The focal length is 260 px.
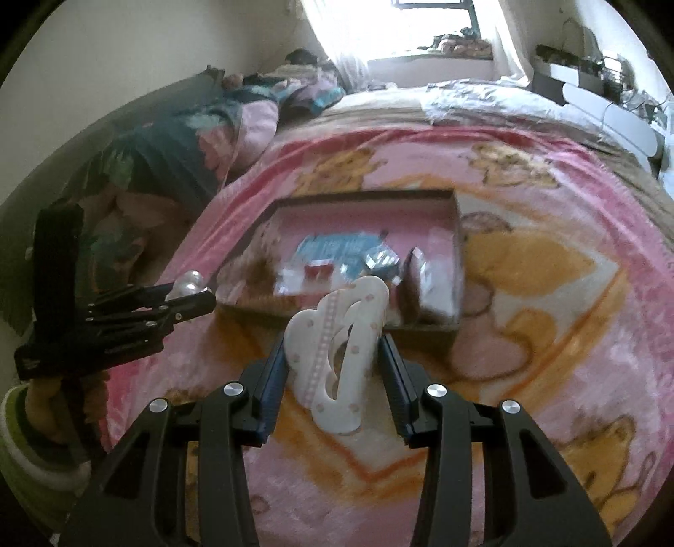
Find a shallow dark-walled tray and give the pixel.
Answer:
(454,219)

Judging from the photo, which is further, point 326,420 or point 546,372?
point 546,372

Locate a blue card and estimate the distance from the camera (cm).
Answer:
(333, 248), 34.9 cm

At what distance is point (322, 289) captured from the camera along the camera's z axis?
0.925ft

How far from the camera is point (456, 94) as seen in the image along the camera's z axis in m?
0.898

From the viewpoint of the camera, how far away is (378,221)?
1.201ft

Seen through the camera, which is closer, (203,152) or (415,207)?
(415,207)

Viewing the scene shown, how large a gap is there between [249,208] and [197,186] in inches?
5.63

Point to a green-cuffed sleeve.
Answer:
(30,446)

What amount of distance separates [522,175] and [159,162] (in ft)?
2.398

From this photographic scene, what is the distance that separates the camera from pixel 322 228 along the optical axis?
0.392 m

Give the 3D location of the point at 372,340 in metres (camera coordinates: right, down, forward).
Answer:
(0.016, 0.027, 0.107)

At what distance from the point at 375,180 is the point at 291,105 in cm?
94.2

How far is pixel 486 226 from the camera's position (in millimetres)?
305

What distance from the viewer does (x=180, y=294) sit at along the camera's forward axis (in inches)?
7.42

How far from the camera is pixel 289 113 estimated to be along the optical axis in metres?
1.081

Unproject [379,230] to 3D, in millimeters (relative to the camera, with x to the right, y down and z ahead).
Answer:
(63, -64, 351)

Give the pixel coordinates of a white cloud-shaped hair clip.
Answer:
[337, 358]

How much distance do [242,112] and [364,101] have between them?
2.655 ft

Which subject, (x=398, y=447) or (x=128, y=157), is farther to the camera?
(x=128, y=157)

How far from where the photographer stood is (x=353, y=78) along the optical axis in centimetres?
198.3
